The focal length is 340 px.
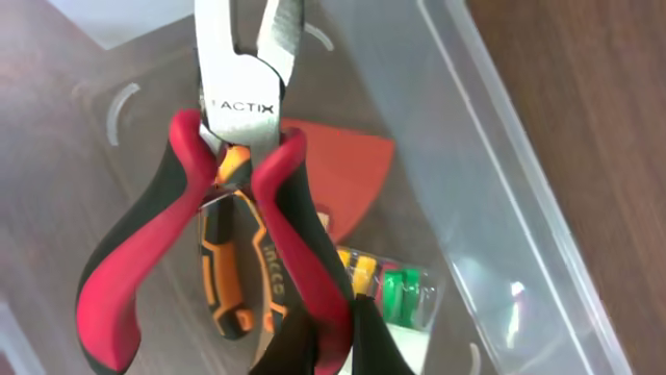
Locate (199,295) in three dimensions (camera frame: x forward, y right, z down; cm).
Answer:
(20.5, -8.0, 6.6)

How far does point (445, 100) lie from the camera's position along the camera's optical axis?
0.508 ft

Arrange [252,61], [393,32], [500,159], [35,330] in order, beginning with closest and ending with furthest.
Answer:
[252,61] < [500,159] < [393,32] < [35,330]

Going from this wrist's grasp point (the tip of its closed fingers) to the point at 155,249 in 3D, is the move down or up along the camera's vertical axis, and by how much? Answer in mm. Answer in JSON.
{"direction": "up", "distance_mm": 20}

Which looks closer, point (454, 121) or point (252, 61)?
point (252, 61)

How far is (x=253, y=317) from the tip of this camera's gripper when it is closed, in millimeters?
121

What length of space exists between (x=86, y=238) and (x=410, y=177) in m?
0.201

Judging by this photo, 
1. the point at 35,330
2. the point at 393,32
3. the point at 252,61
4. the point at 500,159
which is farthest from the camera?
the point at 35,330

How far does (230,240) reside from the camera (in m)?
0.194

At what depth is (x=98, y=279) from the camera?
80mm

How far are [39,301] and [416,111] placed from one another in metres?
0.240

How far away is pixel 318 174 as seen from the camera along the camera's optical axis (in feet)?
0.681

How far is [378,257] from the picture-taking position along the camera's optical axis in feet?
0.710

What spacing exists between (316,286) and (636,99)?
302 mm

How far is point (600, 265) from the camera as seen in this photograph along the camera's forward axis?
24.2 cm

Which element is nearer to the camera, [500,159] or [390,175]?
[500,159]

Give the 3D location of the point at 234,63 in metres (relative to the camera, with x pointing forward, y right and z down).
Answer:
(0.066, -0.019, -0.024)

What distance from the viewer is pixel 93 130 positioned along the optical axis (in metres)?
0.199

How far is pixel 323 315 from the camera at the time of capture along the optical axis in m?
0.078

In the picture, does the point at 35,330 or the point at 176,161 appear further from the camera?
the point at 35,330

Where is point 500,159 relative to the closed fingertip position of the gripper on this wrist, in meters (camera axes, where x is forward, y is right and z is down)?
(0.045, 0.071, -0.046)

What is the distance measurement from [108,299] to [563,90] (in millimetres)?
291

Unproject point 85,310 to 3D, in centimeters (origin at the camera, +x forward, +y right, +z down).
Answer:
(8.1, -5.9, 3.0)

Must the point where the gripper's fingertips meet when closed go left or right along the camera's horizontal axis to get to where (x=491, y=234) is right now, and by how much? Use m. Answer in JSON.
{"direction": "right", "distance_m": 0.083}

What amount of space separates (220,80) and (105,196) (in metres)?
0.175

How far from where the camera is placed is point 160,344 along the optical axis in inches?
7.91

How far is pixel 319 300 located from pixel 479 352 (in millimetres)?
203
